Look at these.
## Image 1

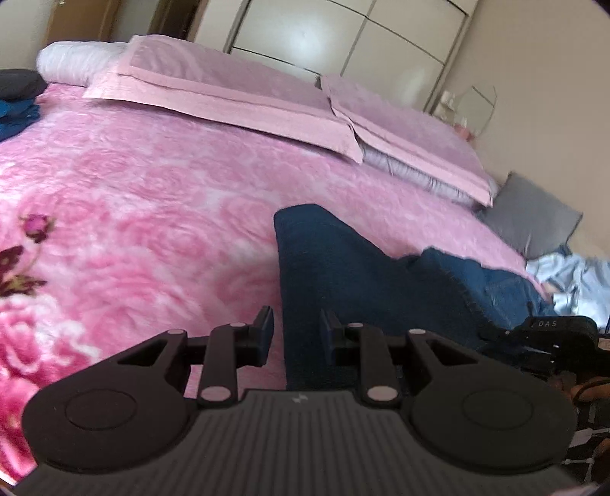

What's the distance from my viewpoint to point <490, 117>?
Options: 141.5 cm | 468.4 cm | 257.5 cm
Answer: 141.5 cm
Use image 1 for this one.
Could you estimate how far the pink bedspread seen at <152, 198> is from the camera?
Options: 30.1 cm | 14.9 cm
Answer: 30.1 cm
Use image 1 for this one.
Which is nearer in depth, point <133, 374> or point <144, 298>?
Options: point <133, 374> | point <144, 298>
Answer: point <133, 374>
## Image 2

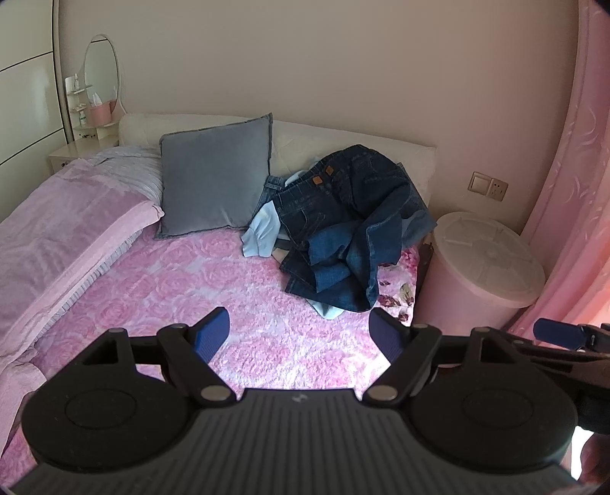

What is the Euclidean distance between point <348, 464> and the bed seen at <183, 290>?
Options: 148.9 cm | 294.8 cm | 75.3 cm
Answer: 75.3 cm
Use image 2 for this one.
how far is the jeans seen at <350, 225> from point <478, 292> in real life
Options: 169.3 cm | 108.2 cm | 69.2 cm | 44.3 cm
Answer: 44.3 cm
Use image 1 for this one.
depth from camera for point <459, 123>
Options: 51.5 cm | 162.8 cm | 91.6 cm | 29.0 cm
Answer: 162.8 cm
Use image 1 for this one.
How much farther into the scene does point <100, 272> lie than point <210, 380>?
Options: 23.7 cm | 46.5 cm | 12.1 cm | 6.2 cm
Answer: 12.1 cm
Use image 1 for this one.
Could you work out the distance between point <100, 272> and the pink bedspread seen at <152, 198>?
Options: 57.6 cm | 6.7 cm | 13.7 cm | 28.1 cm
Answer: 13.7 cm
